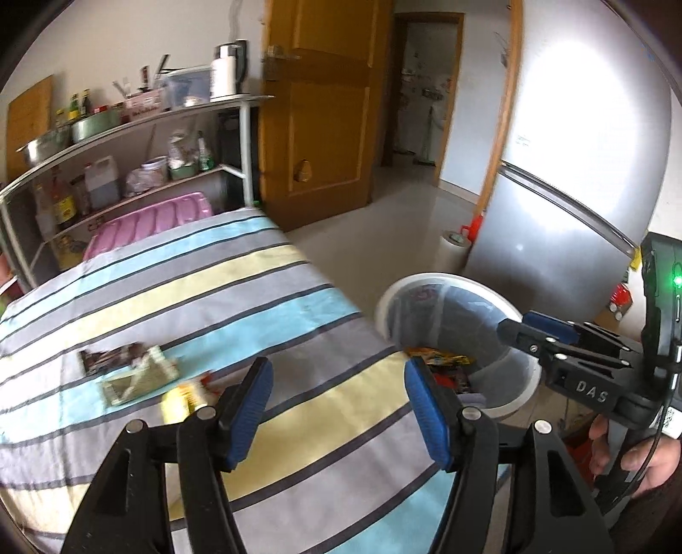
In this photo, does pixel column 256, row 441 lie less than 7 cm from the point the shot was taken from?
no
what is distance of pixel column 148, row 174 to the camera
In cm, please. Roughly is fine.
about 82 cm
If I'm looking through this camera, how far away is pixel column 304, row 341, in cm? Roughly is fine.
about 23 cm
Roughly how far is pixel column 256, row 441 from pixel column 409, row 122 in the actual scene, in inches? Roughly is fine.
about 139 in
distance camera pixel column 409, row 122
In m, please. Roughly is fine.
about 2.70 m
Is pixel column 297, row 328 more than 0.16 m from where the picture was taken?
yes
